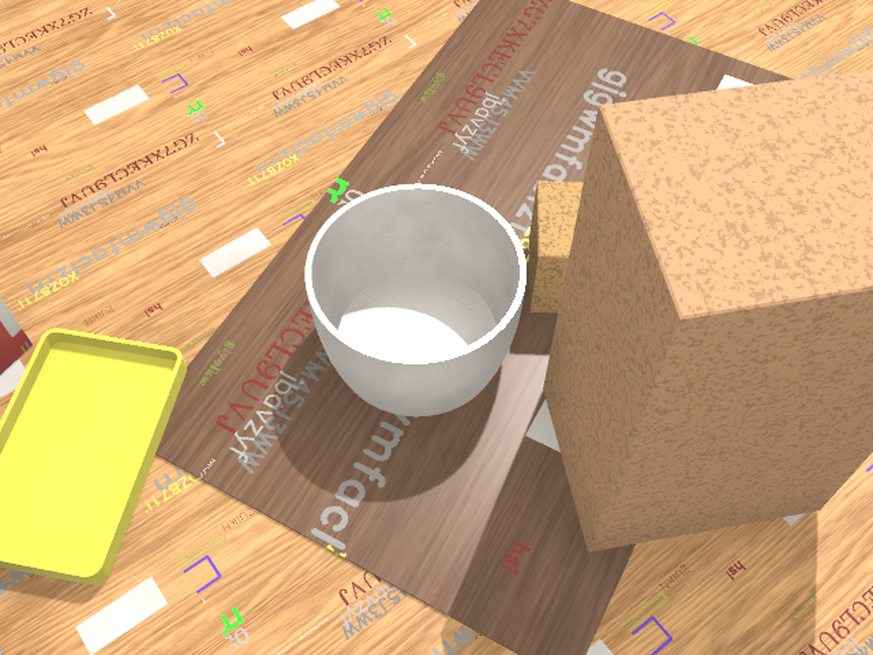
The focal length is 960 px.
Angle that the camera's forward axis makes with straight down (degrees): 33
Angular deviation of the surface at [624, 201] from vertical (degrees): 0
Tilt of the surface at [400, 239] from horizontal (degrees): 83
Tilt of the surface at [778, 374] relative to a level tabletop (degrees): 90
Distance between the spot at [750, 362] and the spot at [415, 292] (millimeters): 250
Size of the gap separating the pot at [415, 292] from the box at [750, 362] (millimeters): 19
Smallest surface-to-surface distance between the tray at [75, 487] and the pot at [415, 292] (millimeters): 76
